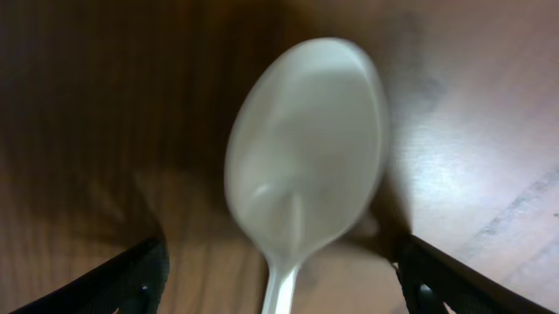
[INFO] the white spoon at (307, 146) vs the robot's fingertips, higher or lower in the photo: higher
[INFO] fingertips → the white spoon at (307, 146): 0.044 meters
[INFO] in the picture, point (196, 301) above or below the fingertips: below
